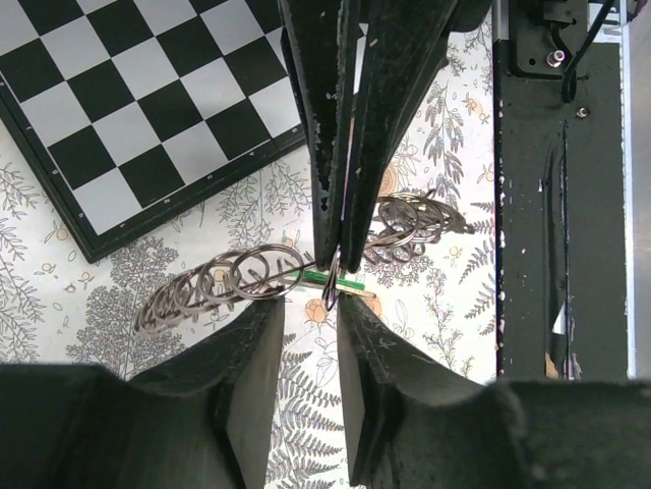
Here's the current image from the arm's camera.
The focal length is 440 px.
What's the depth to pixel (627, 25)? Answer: Roughly 0.412m.
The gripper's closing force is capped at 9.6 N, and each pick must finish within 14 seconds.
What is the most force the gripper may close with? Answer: 9.6 N
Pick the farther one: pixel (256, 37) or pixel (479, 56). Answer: Pixel (479, 56).
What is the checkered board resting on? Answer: It is resting on a surface with a white, plant-patterned covering.
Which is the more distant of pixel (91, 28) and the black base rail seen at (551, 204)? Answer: The black base rail seen at (551, 204).
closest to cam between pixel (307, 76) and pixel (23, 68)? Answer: Pixel (307, 76).
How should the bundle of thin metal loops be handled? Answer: Grip it gently and lift it slowly so the loops don't get bent, tangled or snagged.
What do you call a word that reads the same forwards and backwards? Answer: A word that reads the same in both directions is called a palindrome.
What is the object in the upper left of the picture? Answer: A black and white checkered board
